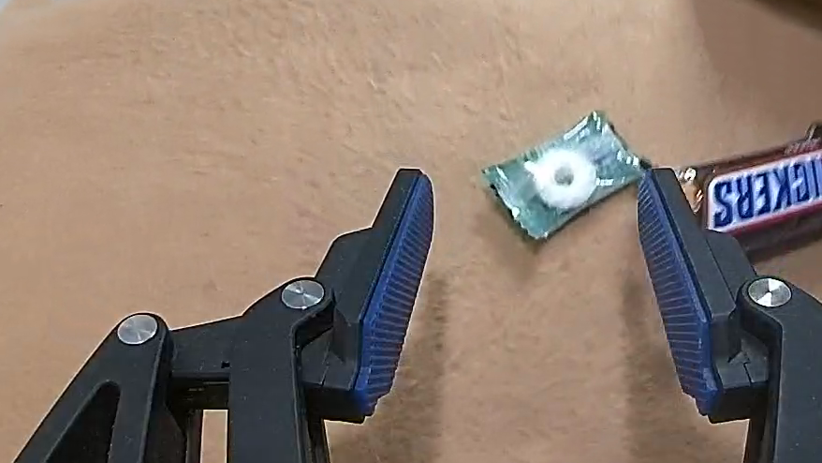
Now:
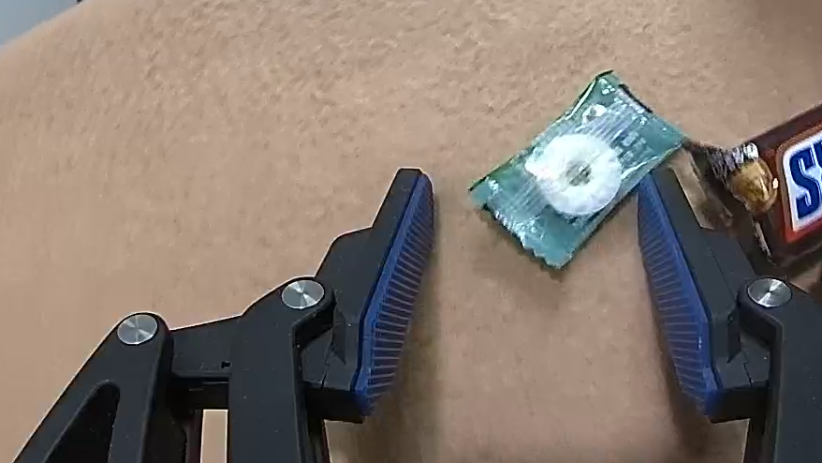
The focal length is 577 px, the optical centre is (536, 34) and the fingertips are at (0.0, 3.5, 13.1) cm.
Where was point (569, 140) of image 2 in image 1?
[561, 152]
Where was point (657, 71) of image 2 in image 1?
[633, 113]
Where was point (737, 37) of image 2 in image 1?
[700, 98]
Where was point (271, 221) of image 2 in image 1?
[322, 170]
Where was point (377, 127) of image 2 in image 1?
[416, 115]
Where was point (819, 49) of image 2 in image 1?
[765, 115]
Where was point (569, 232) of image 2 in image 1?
[549, 218]
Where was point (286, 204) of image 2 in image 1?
[336, 160]
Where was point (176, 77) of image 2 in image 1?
[256, 50]
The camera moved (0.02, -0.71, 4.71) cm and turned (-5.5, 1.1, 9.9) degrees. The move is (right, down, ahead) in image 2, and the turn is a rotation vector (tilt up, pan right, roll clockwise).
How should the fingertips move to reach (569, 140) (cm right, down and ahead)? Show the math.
Match in image 1: (561, 152)
Lens distortion: small
With the camera's turn undone = (561, 152) rotated by (5.5, -1.1, -9.9) degrees = (565, 90)
Disparity in y = 90 - 140 = -50 px
Pixels from centre = 90 - 34 = 56 px
Depth = (focal length * move down - pixels from centre * move ahead) / disparity = (577 * (-0.71) - 56 * 4.71) / (-50) = (-409.67 - 263.76) / (-50) = -673.43 / (-50) = 13.5 cm
Right of the camera = (x - centre x) * depth / focal length = (569 - 536) * 13.5 / 577 = 0.8 cm
Down from the camera = (y - centre y) * depth / focal length = (140 - 34) * 13.5 / 577 = 2.5 cm
Offset = (right, down, depth) - fingertips = (0.8, 2.5, 13.5) - (0.0, 3.5, 13.1) = (0.8, -1.0, 0.4) cm
Would closing now pinch that exact spot? maybe
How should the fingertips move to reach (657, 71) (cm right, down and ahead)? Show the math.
Match in image 1: (633, 113)
Lens distortion: small
With the camera's turn undone = (633, 113) rotated by (5.5, -1.1, -9.9) degrees = (628, 41)
Disparity in y = 41 - 71 = -30 px
Pixels from centre = 41 - 34 = 7 px
Depth = (focal length * move down - pixels from centre * move ahead) / disparity = (577 * (-0.71) - 7 * 4.71) / (-30) = (-409.67 - 32.97) / (-30) = -442.64 / (-30) = 14.8 cm
Right of the camera = (x - centre x) * depth / focal length = (657 - 536) * 14.8 / 577 = 3.1 cm
Down from the camera = (y - centre y) * depth / focal length = (71 - 34) * 14.8 / 577 = 0.9 cm
Offset = (right, down, depth) - fingertips = (3.1, 0.9, 14.8) - (0.0, 3.5, 13.1) = (3.1, -2.6, 1.7) cm
Would closing now pinch that exact spot? no
